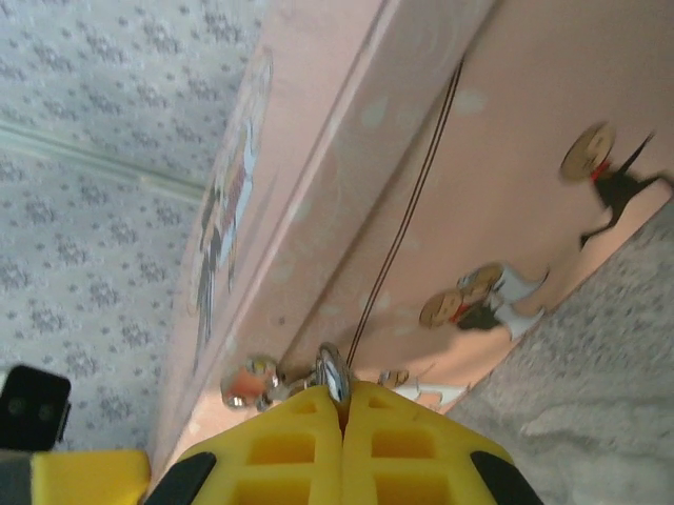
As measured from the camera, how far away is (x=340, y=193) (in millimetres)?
75

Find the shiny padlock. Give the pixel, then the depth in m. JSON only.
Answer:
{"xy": [251, 381], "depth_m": 0.104}

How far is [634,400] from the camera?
9.4 centimetres

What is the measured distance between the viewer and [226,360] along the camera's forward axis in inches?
3.92

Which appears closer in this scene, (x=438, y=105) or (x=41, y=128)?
(x=438, y=105)

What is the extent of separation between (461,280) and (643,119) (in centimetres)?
4.9

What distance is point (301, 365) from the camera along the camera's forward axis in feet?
0.35

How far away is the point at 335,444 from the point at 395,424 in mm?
12

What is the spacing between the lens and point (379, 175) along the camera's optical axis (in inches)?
2.93

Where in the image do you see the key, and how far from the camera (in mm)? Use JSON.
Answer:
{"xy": [333, 372], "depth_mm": 89}

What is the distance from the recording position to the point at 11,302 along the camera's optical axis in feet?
2.06

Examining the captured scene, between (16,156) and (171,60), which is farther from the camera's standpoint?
(16,156)

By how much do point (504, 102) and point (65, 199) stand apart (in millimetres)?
821

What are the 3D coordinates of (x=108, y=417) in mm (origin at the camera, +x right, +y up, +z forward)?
(-359, -257, 637)

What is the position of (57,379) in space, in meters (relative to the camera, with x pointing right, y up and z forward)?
(-0.164, -0.074, 0.237)

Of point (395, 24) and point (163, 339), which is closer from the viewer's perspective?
point (395, 24)

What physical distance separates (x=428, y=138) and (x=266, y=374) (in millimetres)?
68

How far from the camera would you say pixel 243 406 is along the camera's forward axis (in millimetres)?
110

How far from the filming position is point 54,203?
2.307 feet
